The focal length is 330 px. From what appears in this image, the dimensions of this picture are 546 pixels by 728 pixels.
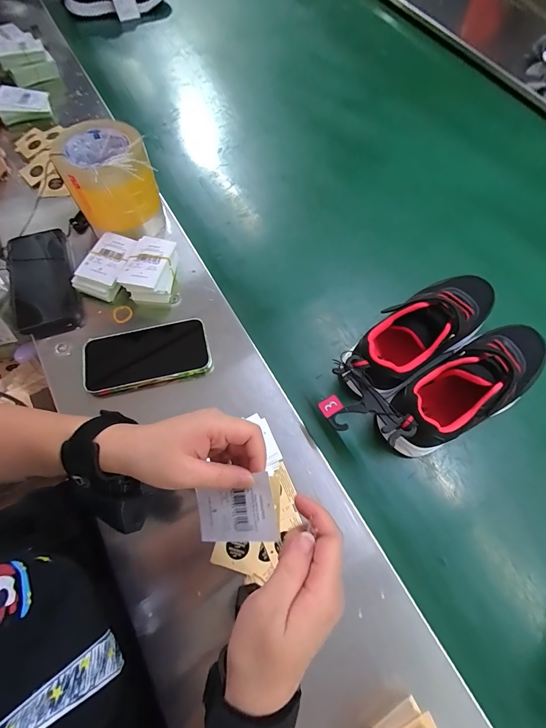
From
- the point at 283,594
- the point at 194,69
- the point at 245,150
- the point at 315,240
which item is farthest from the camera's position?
the point at 194,69

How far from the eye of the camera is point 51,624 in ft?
0.791

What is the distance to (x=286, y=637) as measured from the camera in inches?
7.24

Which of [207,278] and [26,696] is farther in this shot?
[207,278]

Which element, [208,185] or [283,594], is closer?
[283,594]

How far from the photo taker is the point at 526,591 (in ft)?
1.118

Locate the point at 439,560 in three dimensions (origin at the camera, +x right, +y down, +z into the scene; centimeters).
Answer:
(17.8, 21.0, 34.9)

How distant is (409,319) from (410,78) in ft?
2.218

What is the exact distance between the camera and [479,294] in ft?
1.443

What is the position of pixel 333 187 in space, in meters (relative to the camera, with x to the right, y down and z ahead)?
(0.106, -0.311, 0.575)

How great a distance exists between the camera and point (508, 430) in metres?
0.404

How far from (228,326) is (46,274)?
0.503 metres

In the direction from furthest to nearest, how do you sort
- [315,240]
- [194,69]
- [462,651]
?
[194,69]
[315,240]
[462,651]

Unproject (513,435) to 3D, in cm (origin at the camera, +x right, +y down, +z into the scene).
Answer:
(29.6, 8.9, 40.1)

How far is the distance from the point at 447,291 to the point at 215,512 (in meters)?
0.382

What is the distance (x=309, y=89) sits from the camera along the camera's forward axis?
667 millimetres

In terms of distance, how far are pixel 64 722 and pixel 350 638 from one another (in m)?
0.248

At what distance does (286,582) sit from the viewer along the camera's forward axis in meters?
0.198

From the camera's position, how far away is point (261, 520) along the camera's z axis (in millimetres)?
244

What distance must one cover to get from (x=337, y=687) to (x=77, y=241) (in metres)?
0.648

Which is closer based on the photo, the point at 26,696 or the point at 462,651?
the point at 26,696

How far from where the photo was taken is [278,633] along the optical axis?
18.5cm

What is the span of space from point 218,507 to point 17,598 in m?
0.142
